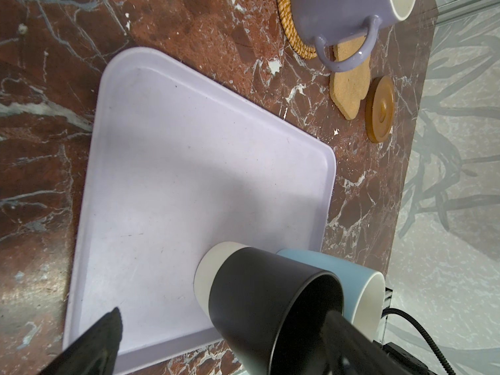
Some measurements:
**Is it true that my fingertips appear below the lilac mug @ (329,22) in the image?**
Yes.

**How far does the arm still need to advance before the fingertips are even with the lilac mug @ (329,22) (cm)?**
Along the gripper's pointing direction, the lilac mug @ (329,22) lies ahead of the fingertips by 20.3cm.

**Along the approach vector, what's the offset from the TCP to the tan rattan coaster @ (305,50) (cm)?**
The approach-axis offset between the TCP and the tan rattan coaster @ (305,50) is 24.5cm.

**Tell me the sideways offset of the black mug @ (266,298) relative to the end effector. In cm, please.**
Centering the tool tip on the black mug @ (266,298) calls for a sideways translation of 3.2cm right.

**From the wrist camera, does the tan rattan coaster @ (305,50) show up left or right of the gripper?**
Relative to the gripper, the tan rattan coaster @ (305,50) is on the right.

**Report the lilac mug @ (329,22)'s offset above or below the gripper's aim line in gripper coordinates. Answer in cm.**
The TCP, moving up or down in the tool frame to center on the lilac mug @ (329,22), needs to go 13.3cm up.

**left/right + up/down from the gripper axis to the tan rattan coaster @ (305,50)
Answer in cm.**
In the gripper's own frame, pointing the fingers straight at the tan rattan coaster @ (305,50) calls for a shift of 10.2cm right and 11.5cm up.

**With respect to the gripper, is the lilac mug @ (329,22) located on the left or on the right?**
With respect to the fingers, the lilac mug @ (329,22) is located on the right.

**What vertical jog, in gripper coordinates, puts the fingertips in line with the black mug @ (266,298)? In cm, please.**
The up/down move of the end effector in its own frame that lines it up with the black mug @ (266,298) is 4.0cm down.

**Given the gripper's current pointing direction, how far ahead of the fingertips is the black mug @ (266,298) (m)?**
The forward distance from the fingertips along the tool axis to the black mug @ (266,298) is 0.047m.

